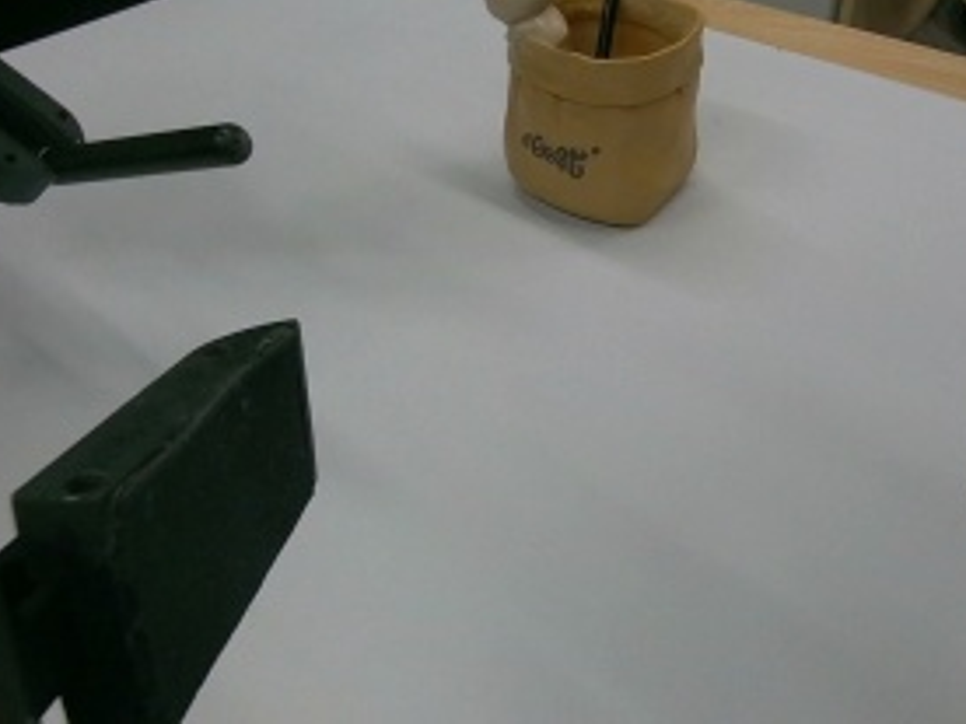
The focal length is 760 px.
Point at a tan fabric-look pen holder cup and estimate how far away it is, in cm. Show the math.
Location: (600, 113)
Opposite edges: (510, 98), (695, 111)
Apparent size = √((695 - 510)² + (111 - 98)²) = 185 px
Actual size ≈ 7.5 cm
Distance from the camera = focal length × actual size / apparent size = 760 × 7.5 / 185 = 30.8 cm
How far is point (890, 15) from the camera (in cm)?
163.8
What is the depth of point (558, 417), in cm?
25.3
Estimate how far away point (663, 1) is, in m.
0.313
